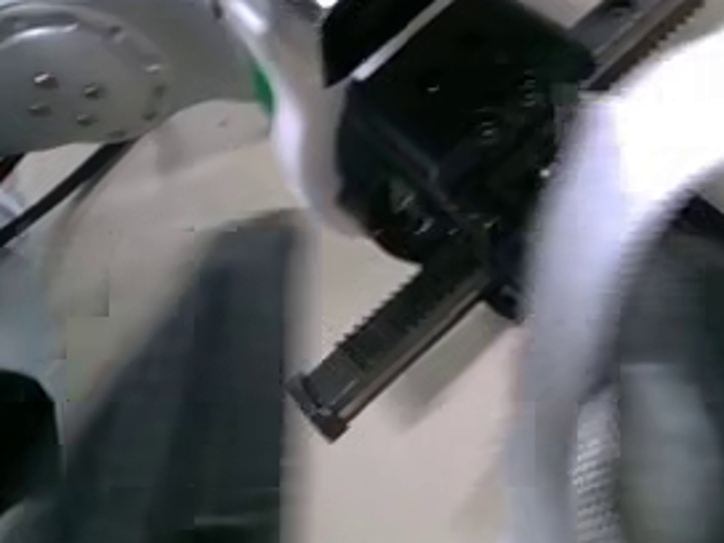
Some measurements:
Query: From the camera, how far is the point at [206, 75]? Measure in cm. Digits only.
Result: 24.8
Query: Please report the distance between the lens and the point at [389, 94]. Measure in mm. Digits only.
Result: 174
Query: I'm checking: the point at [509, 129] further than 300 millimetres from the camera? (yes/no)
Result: No
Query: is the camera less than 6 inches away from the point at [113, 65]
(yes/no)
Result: No
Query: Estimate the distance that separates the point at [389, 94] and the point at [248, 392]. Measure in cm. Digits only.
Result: 10.6
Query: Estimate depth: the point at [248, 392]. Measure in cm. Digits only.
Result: 7.6
